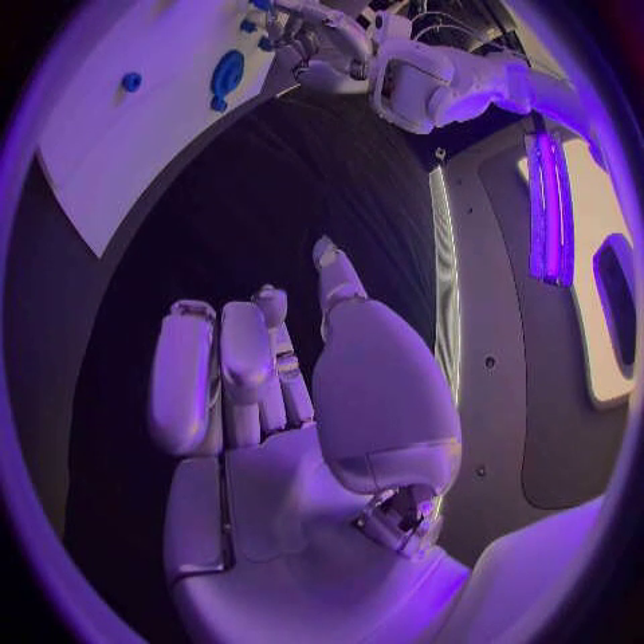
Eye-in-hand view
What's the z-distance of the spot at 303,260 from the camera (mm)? 727 millimeters
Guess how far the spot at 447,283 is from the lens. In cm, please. 143.1 centimeters
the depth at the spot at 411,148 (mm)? 1856 millimeters
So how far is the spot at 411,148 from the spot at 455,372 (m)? 2.370 meters
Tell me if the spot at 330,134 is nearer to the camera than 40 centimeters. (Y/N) N
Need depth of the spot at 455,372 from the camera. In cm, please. 120.4 centimeters
